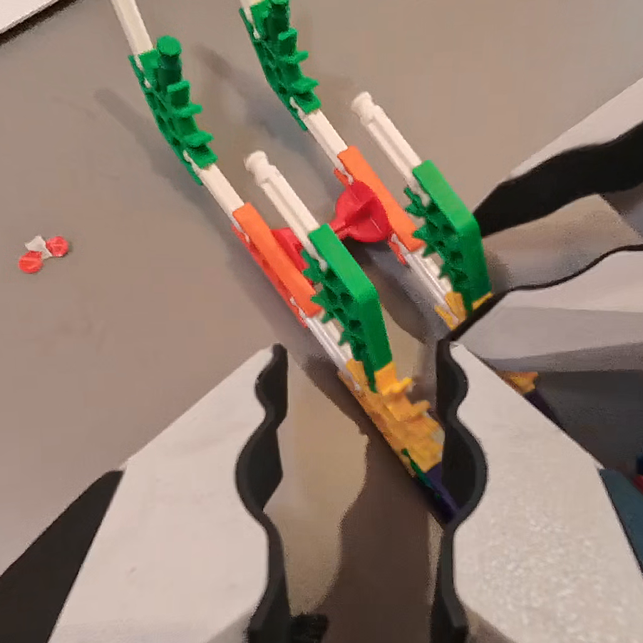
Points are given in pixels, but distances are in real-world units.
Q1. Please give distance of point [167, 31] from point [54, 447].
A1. 14.1 cm.

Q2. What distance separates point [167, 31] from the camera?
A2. 21.3 cm.

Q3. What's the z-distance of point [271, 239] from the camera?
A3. 16.9 cm.

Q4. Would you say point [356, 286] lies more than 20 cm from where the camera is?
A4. No.

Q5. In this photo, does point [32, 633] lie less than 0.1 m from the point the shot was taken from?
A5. Yes.

